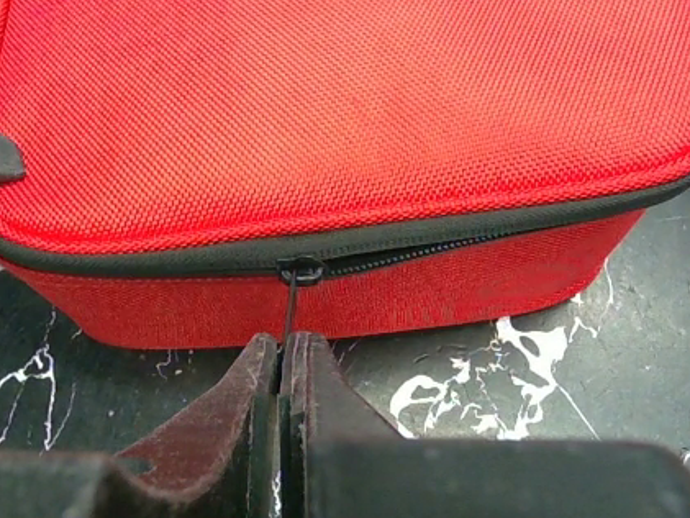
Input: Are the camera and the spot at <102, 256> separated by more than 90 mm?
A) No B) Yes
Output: B) Yes
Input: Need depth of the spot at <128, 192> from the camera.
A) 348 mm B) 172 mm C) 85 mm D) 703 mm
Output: B) 172 mm
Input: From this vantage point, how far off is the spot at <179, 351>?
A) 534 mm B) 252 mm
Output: B) 252 mm
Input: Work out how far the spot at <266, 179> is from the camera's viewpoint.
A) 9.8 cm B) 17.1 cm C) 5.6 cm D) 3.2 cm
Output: B) 17.1 cm
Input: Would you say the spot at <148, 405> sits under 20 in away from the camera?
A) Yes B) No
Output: A) Yes
